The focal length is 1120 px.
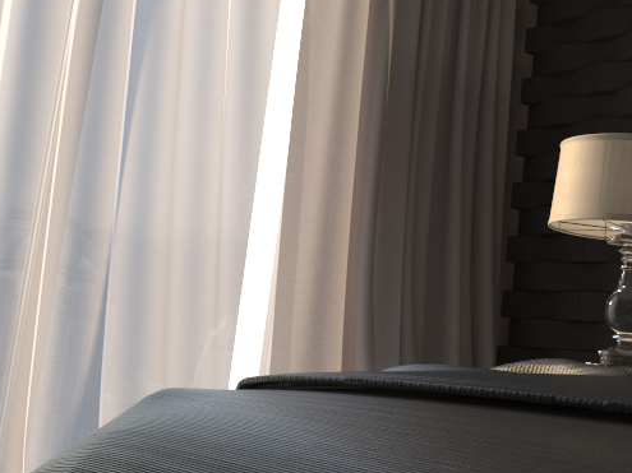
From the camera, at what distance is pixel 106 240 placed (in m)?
3.15

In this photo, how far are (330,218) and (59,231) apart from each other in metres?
0.86

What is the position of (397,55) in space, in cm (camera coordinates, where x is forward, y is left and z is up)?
(387, -28, 63)

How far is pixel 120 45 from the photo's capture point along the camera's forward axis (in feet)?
10.4

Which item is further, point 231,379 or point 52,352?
point 231,379

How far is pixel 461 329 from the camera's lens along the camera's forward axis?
396 cm

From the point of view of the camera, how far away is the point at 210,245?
3.40 m

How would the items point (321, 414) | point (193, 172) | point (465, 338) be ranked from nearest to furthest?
point (321, 414)
point (193, 172)
point (465, 338)

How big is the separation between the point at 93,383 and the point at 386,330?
1006 millimetres

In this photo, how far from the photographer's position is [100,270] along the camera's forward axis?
3144 millimetres

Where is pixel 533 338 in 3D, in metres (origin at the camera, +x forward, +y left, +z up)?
(3.89, -0.75, -0.36)

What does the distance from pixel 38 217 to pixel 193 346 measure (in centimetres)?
63

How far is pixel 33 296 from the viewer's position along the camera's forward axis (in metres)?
3.02

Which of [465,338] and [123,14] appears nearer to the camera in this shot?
[123,14]

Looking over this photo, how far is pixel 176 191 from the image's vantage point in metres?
3.37

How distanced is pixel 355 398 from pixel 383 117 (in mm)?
2481

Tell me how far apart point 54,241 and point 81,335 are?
262 mm

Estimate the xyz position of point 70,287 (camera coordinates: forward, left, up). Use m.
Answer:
(3.16, 0.64, -0.13)

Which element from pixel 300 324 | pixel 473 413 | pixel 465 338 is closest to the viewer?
pixel 473 413

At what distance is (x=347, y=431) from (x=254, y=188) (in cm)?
244

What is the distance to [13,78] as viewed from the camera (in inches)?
121

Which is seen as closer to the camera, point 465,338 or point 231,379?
point 231,379

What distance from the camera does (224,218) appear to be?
3503 mm
